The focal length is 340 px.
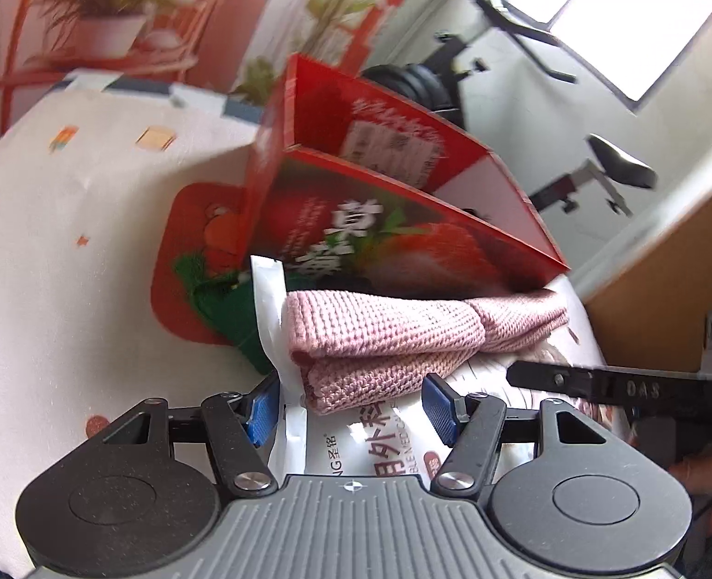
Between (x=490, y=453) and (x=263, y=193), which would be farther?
(x=263, y=193)

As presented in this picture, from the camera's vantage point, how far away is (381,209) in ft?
0.730

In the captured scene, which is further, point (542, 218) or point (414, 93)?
point (542, 218)

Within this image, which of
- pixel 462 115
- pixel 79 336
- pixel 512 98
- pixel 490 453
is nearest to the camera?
pixel 490 453

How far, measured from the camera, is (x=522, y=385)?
18.9cm

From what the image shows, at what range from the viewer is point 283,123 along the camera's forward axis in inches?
7.90

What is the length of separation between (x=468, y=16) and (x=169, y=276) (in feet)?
4.885

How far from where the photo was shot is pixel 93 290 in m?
0.196

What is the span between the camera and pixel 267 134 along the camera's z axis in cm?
26.6

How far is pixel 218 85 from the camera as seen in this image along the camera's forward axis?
2.157ft

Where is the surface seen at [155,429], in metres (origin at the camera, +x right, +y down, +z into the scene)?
(-0.051, 0.035, 0.072)

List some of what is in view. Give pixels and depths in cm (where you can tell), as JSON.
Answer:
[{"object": "folded pink knitted cloth", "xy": [384, 327], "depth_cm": 15.8}, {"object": "green fringed cloth", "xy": [221, 303], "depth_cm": 22.0}, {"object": "wooden panel", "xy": [660, 272]}, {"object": "white plastic package", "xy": [360, 442]}, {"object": "exercise bike", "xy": [591, 169], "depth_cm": 77.1}, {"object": "red strawberry box", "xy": [384, 243], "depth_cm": 24.8}]

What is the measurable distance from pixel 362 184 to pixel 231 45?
66.7cm

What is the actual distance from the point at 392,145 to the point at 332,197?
0.254m

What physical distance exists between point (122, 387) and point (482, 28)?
1.235 m

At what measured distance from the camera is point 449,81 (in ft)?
3.166

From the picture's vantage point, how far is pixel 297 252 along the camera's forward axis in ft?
0.798

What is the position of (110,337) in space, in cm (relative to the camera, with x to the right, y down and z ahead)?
(-16.4, 3.1, 18.7)
